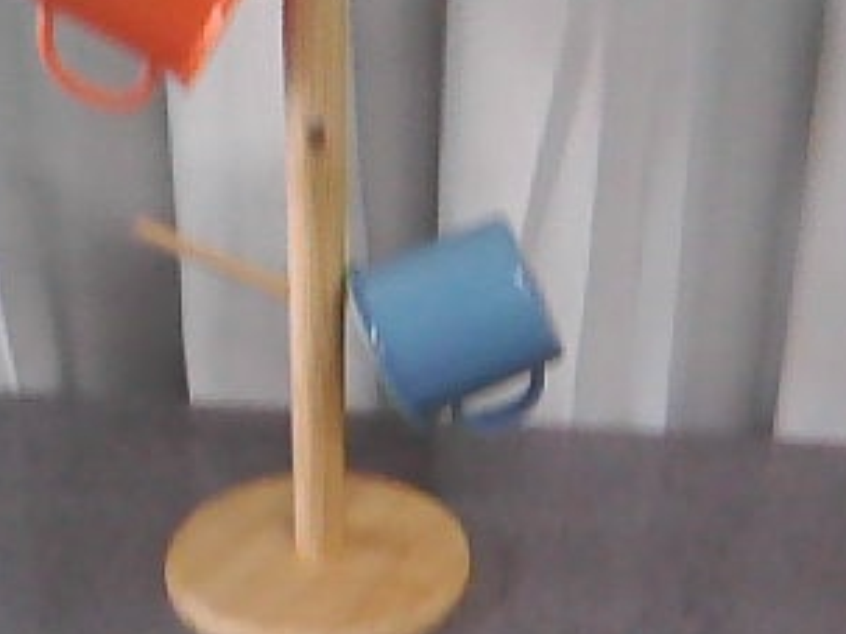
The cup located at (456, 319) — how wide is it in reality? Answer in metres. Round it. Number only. 0.07
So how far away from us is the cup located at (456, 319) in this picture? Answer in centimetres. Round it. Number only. 52
